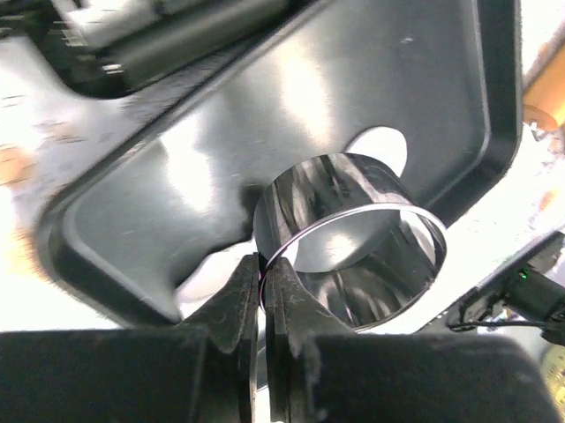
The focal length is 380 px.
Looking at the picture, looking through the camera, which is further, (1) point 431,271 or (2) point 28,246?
(2) point 28,246

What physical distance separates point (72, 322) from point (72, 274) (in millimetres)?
47

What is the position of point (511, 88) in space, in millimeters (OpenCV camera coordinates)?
(187, -100, 312)

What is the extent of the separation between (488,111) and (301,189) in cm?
28.2

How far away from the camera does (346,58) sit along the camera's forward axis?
9.58 inches

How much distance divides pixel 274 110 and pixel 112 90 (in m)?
0.099

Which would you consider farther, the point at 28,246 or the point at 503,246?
the point at 503,246

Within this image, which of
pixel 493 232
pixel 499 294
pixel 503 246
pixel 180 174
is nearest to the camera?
pixel 180 174

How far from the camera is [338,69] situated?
24.4 cm

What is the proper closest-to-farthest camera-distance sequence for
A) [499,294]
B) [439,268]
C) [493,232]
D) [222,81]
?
[439,268], [222,81], [493,232], [499,294]

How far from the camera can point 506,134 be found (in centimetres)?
34.5

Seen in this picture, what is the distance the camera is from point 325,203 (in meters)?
0.125

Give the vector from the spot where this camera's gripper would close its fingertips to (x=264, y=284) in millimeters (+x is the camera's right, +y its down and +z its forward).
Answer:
(0, 1, -37)

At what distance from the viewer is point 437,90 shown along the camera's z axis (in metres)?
0.297

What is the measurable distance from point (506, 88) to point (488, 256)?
0.777 ft

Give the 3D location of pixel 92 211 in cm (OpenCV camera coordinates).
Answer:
(-10.5, 0.0, 20.6)

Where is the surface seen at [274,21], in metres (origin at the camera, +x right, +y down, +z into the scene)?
(-0.004, -0.095, 0.189)

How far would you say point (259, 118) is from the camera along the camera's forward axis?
0.232 m

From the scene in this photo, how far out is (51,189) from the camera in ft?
0.627

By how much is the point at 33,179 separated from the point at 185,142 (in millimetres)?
79

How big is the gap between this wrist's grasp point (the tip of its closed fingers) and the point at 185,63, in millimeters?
103

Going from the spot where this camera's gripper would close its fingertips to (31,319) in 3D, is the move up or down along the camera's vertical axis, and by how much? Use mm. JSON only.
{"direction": "down", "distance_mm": 43}

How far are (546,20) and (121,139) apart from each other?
355 mm

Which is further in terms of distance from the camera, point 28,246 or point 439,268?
point 28,246

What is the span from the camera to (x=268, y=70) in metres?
0.221

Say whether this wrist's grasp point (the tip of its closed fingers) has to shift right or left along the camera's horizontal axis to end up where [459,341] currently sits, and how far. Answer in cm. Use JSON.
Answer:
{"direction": "right", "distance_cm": 2.1}

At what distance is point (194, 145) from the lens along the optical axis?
0.718 ft
